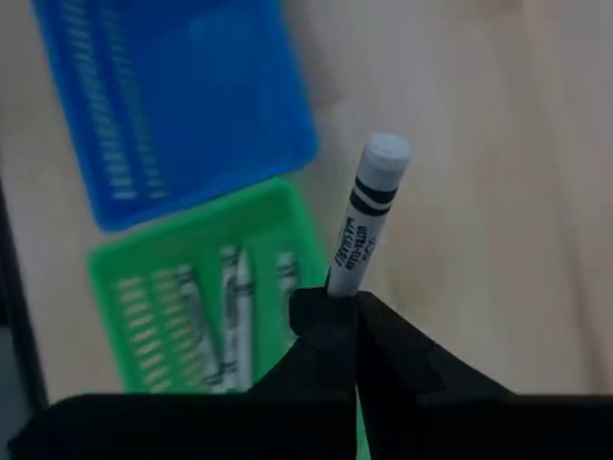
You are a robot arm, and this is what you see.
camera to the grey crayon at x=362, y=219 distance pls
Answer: Maybe 0.080 meters.
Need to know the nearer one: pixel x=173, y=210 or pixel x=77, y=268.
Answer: The nearer one is pixel x=173, y=210.
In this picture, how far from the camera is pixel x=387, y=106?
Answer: Pixel x=387, y=106 sits about 0.215 meters away.
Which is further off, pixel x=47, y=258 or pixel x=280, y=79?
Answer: The more distant is pixel x=47, y=258.
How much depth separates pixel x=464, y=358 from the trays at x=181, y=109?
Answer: Depth difference is 0.033 meters.
